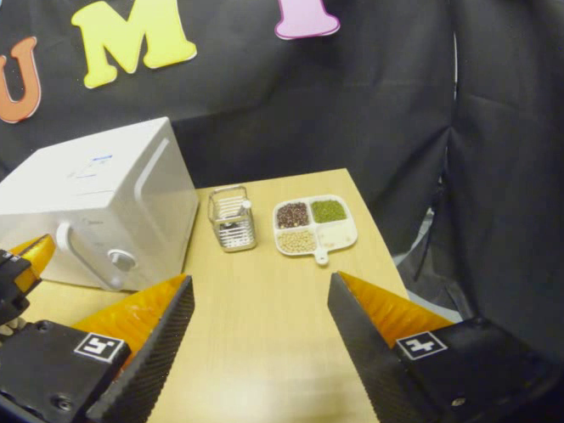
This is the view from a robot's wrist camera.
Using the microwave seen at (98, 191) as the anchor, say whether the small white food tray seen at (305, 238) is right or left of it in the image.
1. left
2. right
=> 2
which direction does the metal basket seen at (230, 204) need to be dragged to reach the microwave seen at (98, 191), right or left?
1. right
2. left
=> 2
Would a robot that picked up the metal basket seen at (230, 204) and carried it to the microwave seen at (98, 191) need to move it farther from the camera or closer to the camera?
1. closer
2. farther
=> 1
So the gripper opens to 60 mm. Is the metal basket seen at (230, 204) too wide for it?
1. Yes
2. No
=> 1
